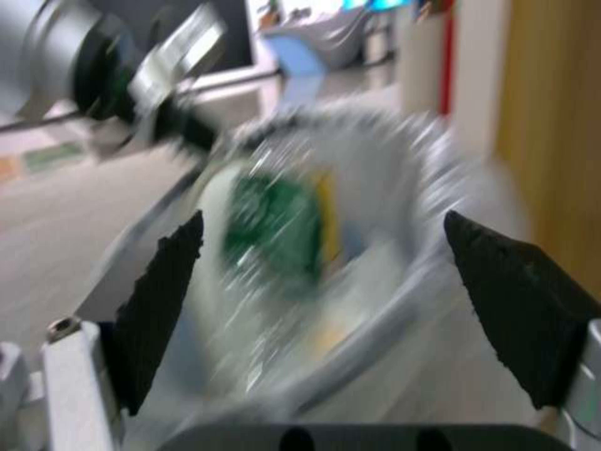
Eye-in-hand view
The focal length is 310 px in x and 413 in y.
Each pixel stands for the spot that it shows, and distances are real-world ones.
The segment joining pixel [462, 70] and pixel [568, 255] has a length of 64.3 centimetres.
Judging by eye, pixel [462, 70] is 93.1 centimetres from the camera.
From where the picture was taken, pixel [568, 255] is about 42.7 centimetres away.
